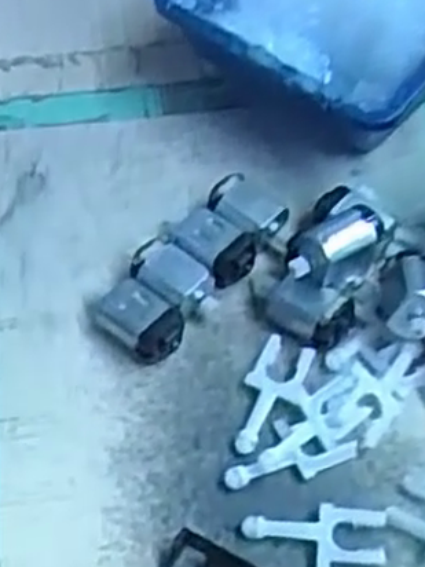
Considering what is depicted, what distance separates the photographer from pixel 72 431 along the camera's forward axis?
1.015 ft

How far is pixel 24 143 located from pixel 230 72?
0.295 ft

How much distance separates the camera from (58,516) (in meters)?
0.29

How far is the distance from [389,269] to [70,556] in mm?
139

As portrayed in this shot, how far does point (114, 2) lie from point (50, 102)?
0.228ft

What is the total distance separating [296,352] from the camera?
0.32m

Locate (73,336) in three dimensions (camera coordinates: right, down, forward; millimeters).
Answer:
(-47, 18, 332)

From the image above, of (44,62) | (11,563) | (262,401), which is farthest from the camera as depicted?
(44,62)

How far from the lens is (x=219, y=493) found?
300mm

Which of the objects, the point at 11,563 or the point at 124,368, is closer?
the point at 11,563

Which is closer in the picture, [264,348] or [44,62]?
[264,348]

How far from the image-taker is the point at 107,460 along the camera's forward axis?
30.4cm

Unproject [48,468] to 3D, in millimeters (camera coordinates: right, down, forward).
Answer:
(-51, 57, 303)

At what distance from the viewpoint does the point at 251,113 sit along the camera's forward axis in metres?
0.40

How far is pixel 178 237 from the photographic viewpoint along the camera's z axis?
340 millimetres

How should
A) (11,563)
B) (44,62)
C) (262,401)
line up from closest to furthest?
(11,563), (262,401), (44,62)

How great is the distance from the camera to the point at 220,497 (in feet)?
0.98

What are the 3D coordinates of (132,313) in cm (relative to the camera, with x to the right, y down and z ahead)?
(-2.6, 1.0, 32.1)

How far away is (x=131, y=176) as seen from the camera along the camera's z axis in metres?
0.37

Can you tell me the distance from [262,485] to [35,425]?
74 millimetres

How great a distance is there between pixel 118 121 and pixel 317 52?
0.277 feet

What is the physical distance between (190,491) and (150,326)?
0.06m

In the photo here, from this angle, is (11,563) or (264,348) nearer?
(11,563)
